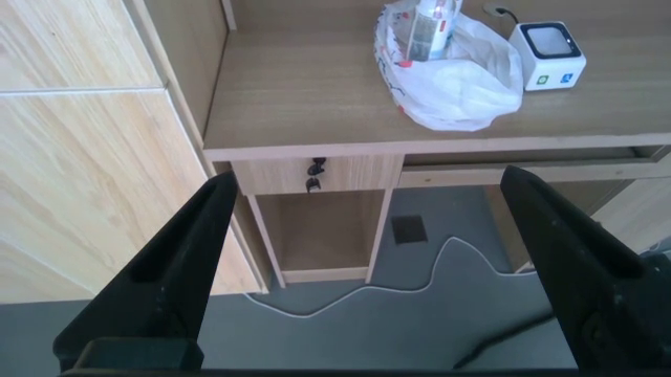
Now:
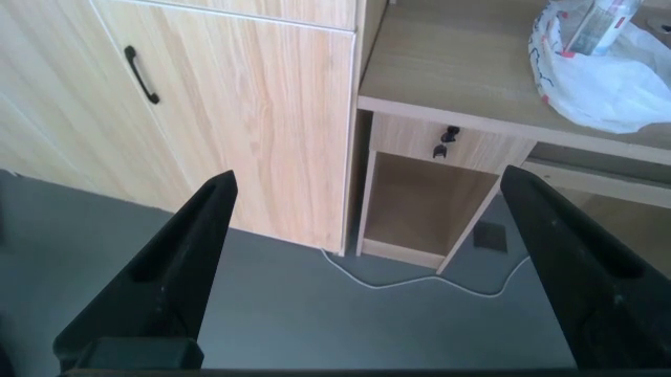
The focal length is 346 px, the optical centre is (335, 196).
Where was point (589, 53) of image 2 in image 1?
[426, 59]
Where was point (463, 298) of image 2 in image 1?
[397, 300]
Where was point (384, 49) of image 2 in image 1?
[228, 86]
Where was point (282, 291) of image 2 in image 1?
[210, 351]
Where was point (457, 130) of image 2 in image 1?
[323, 160]
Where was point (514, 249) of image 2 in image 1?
[433, 235]
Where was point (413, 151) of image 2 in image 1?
[288, 187]
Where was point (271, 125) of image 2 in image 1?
[121, 196]
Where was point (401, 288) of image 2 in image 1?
[334, 309]
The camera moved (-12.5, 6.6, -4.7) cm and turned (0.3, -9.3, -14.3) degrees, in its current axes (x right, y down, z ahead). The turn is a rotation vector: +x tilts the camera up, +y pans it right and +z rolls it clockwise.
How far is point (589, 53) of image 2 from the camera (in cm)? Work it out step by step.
Same point in image 1: (426, 59)
Lens distortion: small
Corrected for the turn = (426, 59) rotated by (-0.3, 9.3, 14.3) degrees = (522, 88)
Parallax in x = 522 - 589 = -67 px
Pixels from centre = 522 - 335 = 187 px
Depth = (focal length * move right - pixels from centre * move ahead) / parallax = (346 * (-12.5) - 187 * (-4.7)) / (-67) = (-4325 - (-878.9)) / (-67) = -3446.1 / (-67) = 51.4 cm
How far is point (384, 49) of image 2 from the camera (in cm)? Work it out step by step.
Same point in image 1: (228, 86)
Lens distortion: small
Corrected for the turn = (228, 86) rotated by (-0.3, 9.3, 14.3) degrees = (316, 76)
Parallax in x = 316 - 384 = -68 px
Pixels from centre = 316 - 335 = -19 px
Depth = (focal length * move right - pixels from centre * move ahead) / parallax = (346 * (-12.5) - (-19) * (-4.7)) / (-68) = (-4325 - 89.3) / (-68) = -4414.3 / (-68) = 64.9 cm
